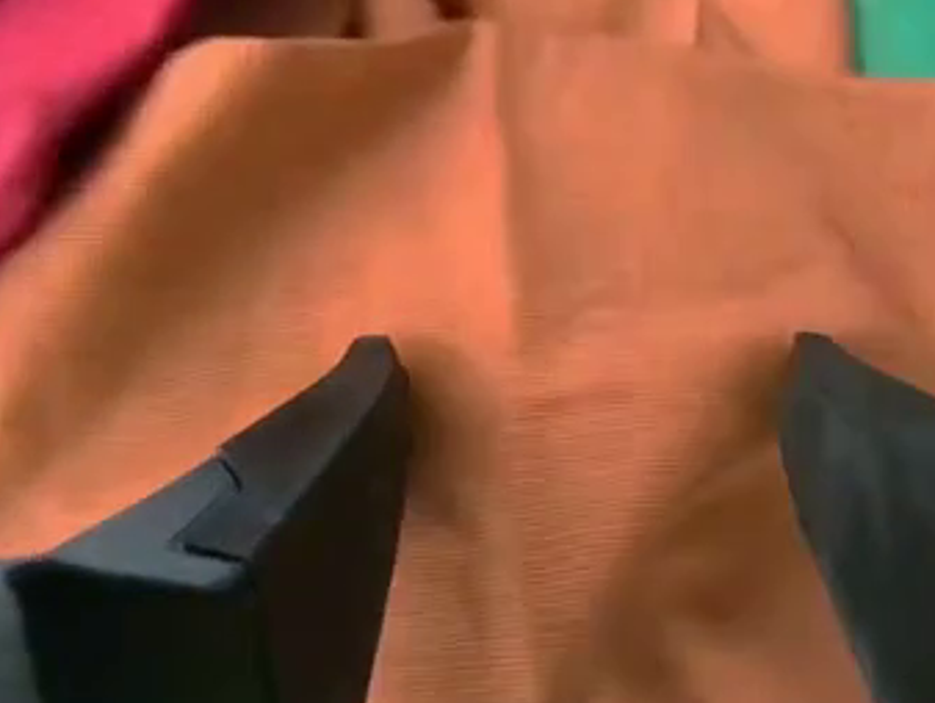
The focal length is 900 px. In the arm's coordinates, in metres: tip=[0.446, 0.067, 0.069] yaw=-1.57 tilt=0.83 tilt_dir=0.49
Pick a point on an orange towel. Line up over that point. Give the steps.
Orange towel: at (668, 250)
Spot straight below the gripper: (594, 390)
Offset right in the image ≈ 0.008 m
Offset up in the image ≈ 0.019 m
Image right, in the arm's axes = (cos(yaw), sin(yaw)) = (cos(-1.57), sin(-1.57)) = (0.001, -1.000)
Image up, in the arm's axes = (-sin(yaw), cos(yaw)) = (1.000, 0.001)
Move = offset right × image right + offset up × image up = 0.008 × (0.001, -1.000) + 0.019 × (1.000, 0.001) = (0.019, -0.008) m
Target = tip + move = (0.446, 0.067) + (0.019, -0.008) = (0.465, 0.059) m
Length of the move = √(0.019² + (-0.008)²) = 0.021 m
Lined up before moving (within 0.02 m)? 0.021 ≥ 0.02, so no
